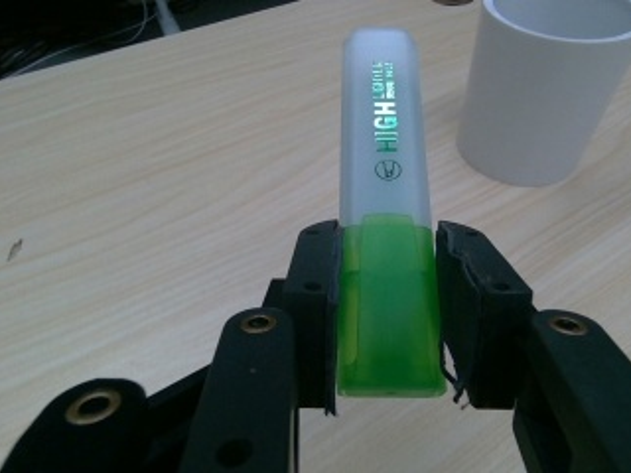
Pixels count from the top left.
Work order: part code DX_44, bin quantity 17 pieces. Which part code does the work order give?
The work order gives the part code DX_44.

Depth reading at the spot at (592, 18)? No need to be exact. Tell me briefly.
0.24 meters from the camera.

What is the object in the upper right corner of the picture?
It is a white cup standing on the table.

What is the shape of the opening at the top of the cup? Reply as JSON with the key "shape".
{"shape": "round"}

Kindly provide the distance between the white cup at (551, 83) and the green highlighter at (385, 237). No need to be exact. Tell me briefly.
Around 0.18 meters.

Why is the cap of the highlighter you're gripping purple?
The cap of the highlighter isn't purple; it is green.

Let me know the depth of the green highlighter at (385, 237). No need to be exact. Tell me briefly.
0.09 meters from the camera.

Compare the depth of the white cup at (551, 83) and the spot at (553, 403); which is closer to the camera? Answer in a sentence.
Pretty sure it's the spot at (553, 403).

